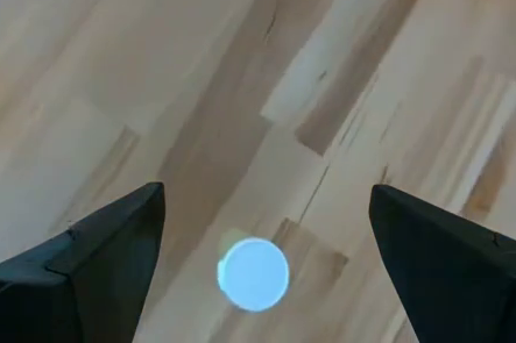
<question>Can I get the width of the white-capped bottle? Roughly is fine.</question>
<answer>about 4 cm</answer>
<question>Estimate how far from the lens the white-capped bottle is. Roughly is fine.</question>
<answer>about 20 cm</answer>
